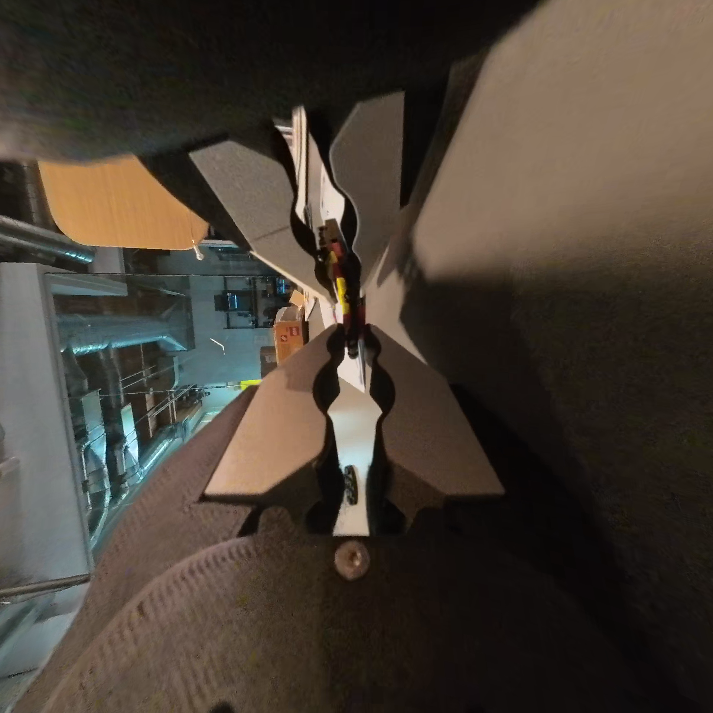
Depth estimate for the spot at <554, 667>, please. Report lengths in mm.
about 40 mm

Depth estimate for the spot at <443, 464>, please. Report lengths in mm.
about 71 mm

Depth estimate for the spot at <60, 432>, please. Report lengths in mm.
about 2410 mm

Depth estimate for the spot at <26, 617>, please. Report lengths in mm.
about 2276 mm

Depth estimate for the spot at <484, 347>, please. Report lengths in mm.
about 92 mm

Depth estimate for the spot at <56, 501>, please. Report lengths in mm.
about 2464 mm

